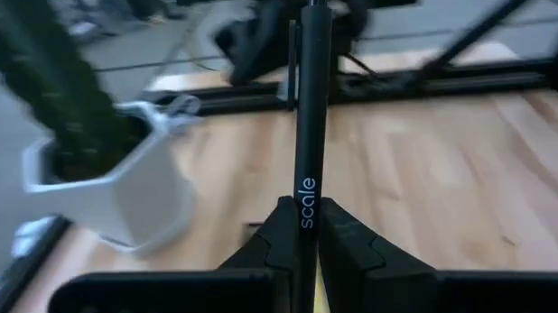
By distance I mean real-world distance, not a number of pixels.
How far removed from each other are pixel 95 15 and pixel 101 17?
6.7 cm

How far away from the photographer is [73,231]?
1.301 feet

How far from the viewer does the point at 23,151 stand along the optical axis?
2131 mm

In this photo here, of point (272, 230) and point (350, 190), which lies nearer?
point (272, 230)

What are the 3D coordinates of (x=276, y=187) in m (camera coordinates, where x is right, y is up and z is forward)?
(-0.003, -0.042, 0.399)

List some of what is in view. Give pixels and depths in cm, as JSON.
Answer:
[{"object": "black pen", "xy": [307, 112], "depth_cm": 9.4}]

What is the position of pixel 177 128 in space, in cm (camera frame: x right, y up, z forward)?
(-17.7, 4.9, 51.0)

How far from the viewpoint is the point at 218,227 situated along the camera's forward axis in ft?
1.198

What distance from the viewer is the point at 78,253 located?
0.368m

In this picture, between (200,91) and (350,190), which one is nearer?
(350,190)

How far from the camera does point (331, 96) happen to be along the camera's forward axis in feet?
1.682

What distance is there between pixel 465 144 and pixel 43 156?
511mm

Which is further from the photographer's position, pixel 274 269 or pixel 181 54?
pixel 181 54

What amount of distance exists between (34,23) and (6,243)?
1896 mm

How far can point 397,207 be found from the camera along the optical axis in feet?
1.135

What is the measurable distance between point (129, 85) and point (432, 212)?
2.874 metres

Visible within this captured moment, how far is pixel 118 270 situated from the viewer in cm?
34.2

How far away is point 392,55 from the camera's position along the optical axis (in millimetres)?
603
